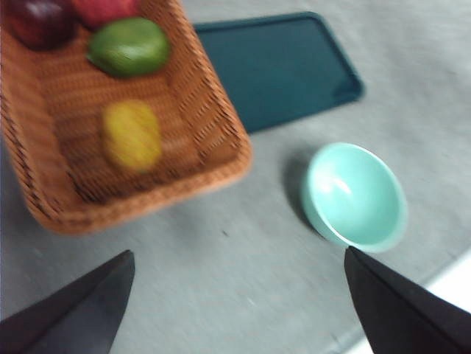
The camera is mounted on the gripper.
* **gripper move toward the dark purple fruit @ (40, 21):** Left: 7.3 inches, up: 3.9 inches, forward: 9.2 inches
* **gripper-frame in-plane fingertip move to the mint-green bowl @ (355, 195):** Right: 5.8 inches, down: 4.1 inches
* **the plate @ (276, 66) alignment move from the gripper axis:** Right: 1.9 inches, up: 2.0 inches
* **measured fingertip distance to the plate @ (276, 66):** 15.5 inches
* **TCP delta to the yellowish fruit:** Left: 3.9 inches, up: 0.0 inches, forward: 7.5 inches
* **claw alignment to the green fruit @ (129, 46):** Left: 4.3 inches, up: 3.0 inches
